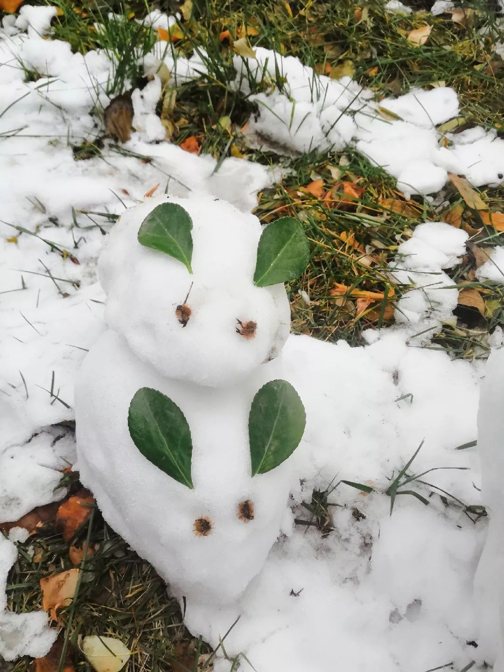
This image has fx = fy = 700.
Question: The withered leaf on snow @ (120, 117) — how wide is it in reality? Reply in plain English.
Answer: 19mm

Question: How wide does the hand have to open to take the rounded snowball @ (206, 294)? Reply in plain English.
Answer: 76mm wide.

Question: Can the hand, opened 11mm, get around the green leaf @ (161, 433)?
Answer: No

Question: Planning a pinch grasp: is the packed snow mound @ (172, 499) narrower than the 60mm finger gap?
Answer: No

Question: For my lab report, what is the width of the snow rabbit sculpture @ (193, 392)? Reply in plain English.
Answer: I'd put it at 87mm.

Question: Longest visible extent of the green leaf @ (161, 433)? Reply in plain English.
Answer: I'd guess 42mm.

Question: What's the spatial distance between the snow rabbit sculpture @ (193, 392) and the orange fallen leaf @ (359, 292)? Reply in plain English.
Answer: Straight line: 168mm.

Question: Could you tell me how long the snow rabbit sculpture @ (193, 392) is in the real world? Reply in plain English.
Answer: Roughly 157mm.

